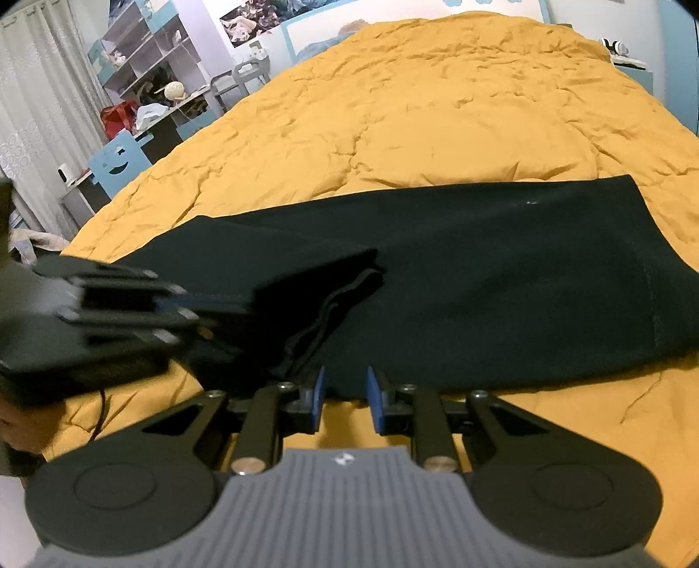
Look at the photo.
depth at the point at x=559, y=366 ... 14.6 cm
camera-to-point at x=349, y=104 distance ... 78.5 cm
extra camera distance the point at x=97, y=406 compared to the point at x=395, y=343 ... 3.3 cm
